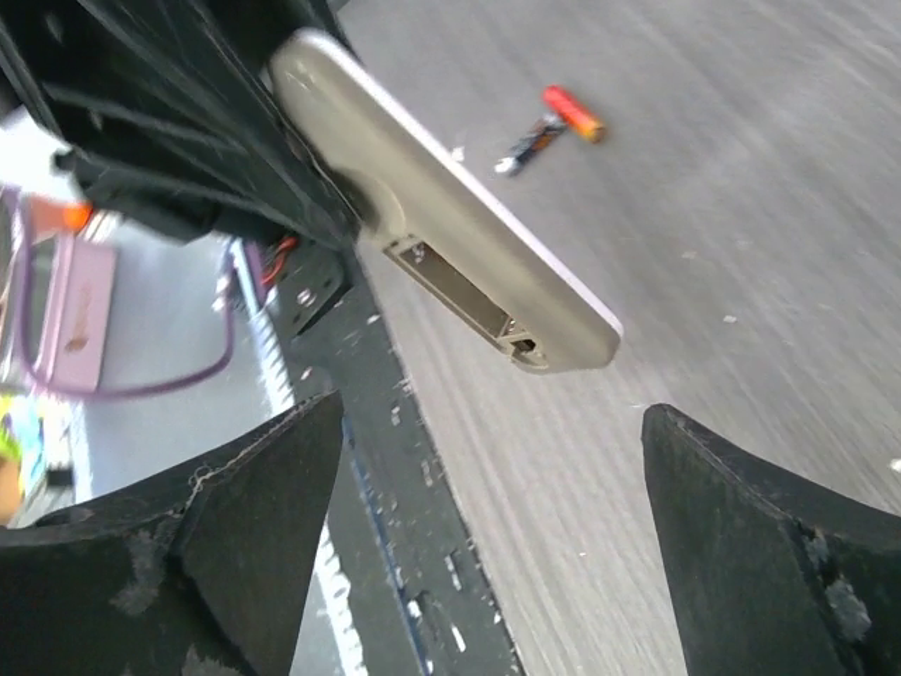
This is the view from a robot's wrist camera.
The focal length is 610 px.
1. Given the gripper's current pointing direction, how far ahead of the fingertips is the red-orange battery? (Unit: m) Number only.
0.208
2. How far left or right should I steer the arm to line up with the red-orange battery? (Unit: m)
0.035 right
